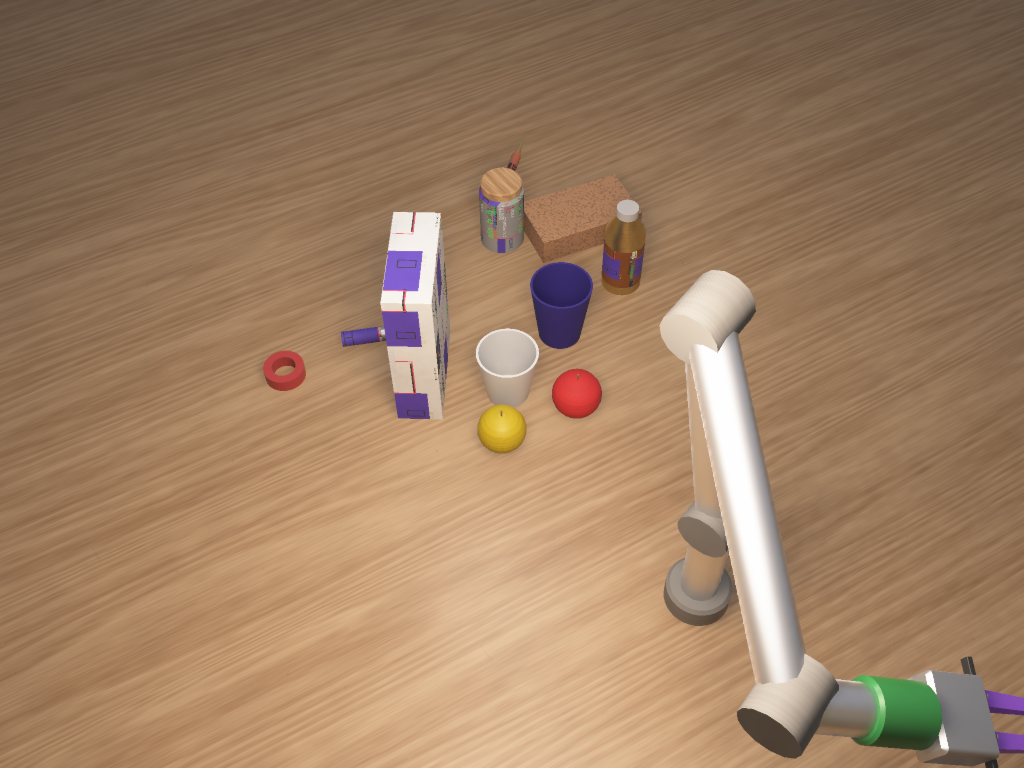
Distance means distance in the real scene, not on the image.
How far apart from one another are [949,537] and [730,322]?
592 mm

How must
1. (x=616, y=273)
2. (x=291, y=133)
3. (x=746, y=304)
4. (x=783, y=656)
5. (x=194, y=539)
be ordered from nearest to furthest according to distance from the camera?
(x=783, y=656) → (x=746, y=304) → (x=194, y=539) → (x=616, y=273) → (x=291, y=133)

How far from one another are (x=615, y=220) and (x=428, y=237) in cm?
29.6

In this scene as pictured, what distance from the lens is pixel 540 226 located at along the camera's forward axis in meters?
1.63

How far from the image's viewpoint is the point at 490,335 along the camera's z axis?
1.46 metres

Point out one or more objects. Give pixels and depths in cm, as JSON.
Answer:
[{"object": "box", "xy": [416, 314], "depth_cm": 131.0}, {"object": "bottle", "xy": [623, 250], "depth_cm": 153.5}]

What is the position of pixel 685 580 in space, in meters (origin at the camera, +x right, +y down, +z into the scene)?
(0.195, 0.221, 1.264)

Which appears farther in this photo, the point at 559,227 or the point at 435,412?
the point at 559,227

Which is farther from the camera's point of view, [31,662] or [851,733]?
[31,662]

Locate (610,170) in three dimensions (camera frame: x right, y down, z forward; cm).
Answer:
(15.5, -33.6, 176.8)

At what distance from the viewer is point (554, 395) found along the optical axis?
1450 millimetres

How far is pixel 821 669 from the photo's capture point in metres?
0.90

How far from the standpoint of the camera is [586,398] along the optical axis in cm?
143.3

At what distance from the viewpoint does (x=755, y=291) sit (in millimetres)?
1610

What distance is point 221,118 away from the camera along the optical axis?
6.078ft

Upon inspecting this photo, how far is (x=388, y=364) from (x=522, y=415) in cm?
22.1

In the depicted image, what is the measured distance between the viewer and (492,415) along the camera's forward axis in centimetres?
141.0

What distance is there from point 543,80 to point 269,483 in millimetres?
882
